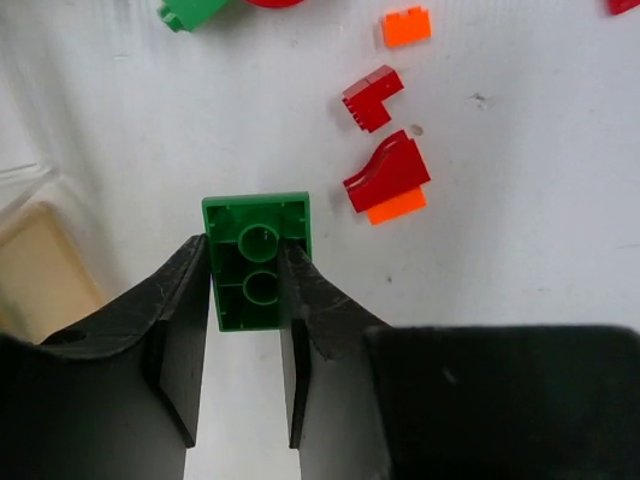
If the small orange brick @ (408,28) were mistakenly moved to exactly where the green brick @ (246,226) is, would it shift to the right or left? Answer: left
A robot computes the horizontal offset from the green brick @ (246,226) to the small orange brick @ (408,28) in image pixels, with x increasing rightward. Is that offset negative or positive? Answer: positive
